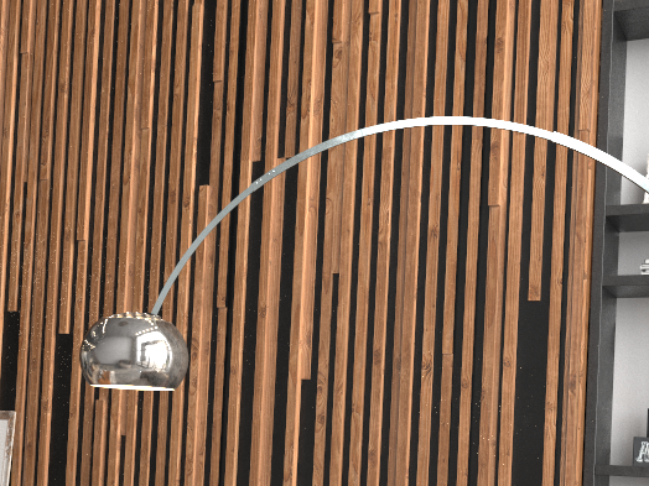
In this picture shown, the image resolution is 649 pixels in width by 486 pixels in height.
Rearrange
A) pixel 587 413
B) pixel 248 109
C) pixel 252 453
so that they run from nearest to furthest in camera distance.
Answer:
1. pixel 587 413
2. pixel 252 453
3. pixel 248 109

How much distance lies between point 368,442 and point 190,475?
869 mm

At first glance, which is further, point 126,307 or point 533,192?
point 126,307

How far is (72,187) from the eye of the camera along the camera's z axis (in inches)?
211

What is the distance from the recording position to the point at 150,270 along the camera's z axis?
5.09 metres

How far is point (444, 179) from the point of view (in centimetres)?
459

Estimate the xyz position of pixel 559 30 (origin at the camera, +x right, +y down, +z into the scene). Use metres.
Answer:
(0.91, -0.81, 4.51)

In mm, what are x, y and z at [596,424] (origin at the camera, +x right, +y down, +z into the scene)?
(1066, 716, 4281)

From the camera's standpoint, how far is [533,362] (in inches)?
169

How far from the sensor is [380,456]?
446cm

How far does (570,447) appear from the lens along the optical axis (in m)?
4.14

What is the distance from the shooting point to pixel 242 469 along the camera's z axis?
15.5 ft

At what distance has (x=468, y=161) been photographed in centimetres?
456

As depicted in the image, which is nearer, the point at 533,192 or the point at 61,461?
the point at 533,192

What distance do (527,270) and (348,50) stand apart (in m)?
1.26

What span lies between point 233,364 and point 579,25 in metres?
1.97

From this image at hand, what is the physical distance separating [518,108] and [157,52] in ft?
5.90

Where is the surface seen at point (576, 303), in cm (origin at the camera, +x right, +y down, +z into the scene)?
(96, 24, 424)

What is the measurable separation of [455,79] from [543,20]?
1.31 feet

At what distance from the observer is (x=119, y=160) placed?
17.3 ft

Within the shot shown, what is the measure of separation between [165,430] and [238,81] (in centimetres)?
163

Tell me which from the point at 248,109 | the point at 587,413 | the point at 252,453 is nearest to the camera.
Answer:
the point at 587,413

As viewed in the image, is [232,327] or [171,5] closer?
[232,327]
